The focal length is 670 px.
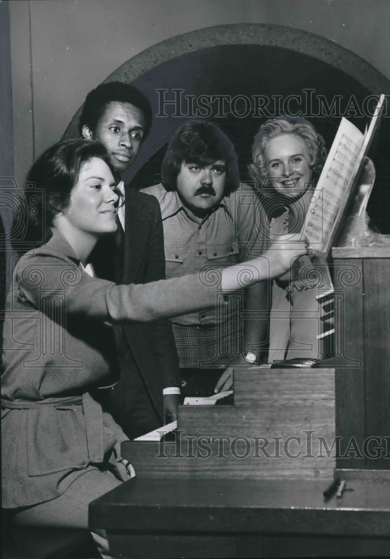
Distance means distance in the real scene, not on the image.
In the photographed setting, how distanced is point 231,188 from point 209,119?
0.31 meters

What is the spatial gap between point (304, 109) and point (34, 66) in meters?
1.19

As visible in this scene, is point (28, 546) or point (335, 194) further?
point (28, 546)

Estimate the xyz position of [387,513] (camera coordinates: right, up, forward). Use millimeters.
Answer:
(500, -608, 1730)

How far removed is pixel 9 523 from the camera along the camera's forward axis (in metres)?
2.54

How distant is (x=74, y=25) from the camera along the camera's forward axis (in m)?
2.91

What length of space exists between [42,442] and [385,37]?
2.21 m

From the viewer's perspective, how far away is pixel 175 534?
1854 millimetres

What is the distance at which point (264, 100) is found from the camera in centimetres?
290

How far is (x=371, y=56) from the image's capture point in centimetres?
290

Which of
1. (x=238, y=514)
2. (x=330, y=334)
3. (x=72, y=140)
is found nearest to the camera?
(x=238, y=514)

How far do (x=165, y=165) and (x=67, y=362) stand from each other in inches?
37.4

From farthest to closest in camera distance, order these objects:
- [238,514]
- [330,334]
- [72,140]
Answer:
[72,140] > [330,334] > [238,514]

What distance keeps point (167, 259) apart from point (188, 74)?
82 centimetres

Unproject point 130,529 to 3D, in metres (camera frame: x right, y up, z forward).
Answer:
(-0.18, -0.68, 1.82)

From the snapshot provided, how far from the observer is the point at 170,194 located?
9.58 ft

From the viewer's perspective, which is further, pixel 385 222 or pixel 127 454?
pixel 385 222

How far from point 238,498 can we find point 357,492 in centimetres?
34

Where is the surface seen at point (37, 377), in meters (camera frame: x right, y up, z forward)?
(-0.61, -0.38, 2.59)

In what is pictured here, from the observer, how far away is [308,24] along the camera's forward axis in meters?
2.90

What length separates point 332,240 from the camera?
1986 millimetres

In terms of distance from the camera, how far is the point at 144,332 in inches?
112

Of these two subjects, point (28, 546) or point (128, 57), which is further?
point (128, 57)
